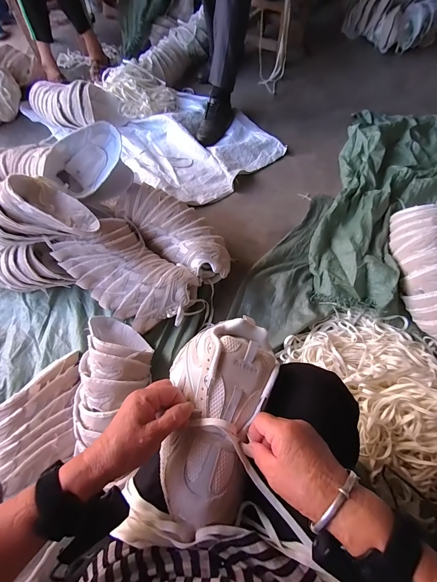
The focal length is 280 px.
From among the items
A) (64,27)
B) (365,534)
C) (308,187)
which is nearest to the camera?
(365,534)

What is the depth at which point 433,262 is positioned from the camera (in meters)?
0.750

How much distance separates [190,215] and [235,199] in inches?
12.82

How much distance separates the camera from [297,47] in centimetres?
143.0

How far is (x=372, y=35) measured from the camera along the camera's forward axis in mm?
1495

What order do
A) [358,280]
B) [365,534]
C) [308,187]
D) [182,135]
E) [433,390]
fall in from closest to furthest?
[365,534], [433,390], [358,280], [308,187], [182,135]

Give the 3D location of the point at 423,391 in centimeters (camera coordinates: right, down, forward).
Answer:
(43.6, 21.3, 60.2)

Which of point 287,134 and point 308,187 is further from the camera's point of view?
point 287,134

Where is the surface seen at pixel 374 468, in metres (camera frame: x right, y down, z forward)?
(0.336, 0.384, 0.611)

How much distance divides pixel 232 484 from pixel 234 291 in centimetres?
59.4

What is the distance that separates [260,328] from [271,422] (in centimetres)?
13.8

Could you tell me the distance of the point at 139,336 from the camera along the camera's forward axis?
0.821m

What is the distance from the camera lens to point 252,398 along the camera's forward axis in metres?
0.350

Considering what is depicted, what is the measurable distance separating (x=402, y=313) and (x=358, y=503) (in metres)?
0.745

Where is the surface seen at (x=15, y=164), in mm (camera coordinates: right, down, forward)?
(-635, -396, 886)

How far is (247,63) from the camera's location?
1.516 m

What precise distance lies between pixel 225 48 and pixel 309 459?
1399mm

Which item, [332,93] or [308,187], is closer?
[308,187]

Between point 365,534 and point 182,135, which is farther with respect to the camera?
point 182,135

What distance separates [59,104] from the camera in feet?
4.020

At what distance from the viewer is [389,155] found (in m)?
1.108

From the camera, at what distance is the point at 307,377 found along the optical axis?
1.239 ft

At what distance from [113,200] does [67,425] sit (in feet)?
2.559
